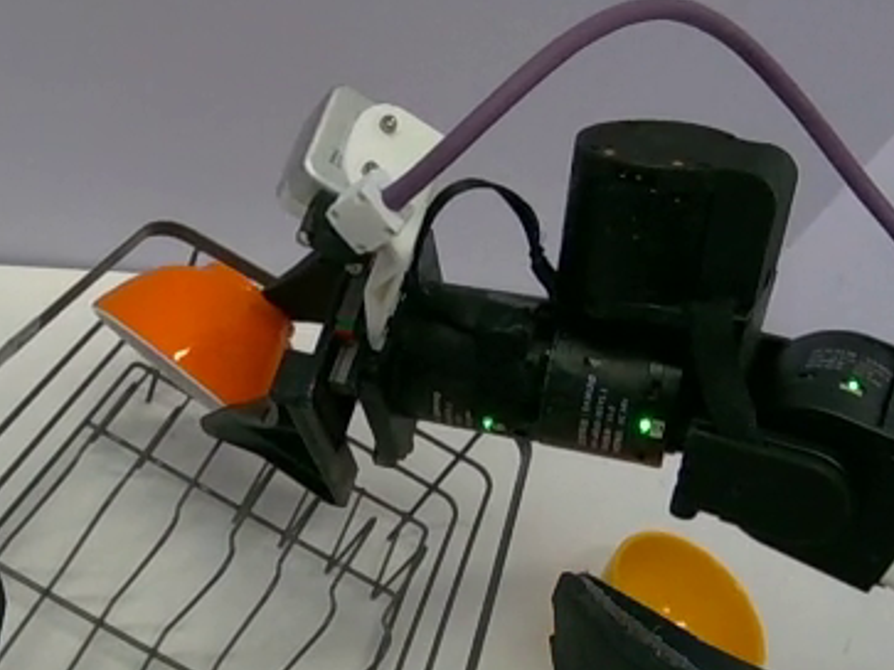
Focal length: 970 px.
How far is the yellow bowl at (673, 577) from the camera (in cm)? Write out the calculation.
Actual size ≈ 10.4 cm
Opposite edges: (621, 545), (762, 630)
Size in the image = √((762 - 621)² + (630 - 545)²) = 165 px
Depth = focal length · actual size / size in the image = 970 · 10.4 / 165 = 61.1 cm
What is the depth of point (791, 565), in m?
0.760
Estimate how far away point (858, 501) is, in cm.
31.7
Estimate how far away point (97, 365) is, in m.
0.595
